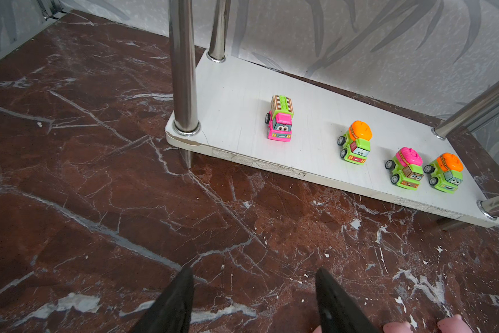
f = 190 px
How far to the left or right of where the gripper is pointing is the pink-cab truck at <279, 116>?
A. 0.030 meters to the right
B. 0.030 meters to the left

A. 0.030 meters to the right

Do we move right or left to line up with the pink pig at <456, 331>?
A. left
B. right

B. right

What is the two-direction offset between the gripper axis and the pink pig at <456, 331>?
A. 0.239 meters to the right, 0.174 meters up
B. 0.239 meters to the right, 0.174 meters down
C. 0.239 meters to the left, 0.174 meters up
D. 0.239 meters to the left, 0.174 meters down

B. 0.239 meters to the right, 0.174 meters down

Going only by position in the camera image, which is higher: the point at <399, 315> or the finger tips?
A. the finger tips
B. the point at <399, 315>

A. the finger tips

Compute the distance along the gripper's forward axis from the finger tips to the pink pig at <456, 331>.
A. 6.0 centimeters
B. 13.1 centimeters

A. 6.0 centimeters

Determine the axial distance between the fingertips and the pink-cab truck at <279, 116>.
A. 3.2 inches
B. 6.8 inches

B. 6.8 inches

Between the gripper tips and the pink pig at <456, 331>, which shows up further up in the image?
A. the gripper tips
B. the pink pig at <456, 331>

A. the gripper tips

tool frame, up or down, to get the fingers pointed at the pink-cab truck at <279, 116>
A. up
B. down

A. up

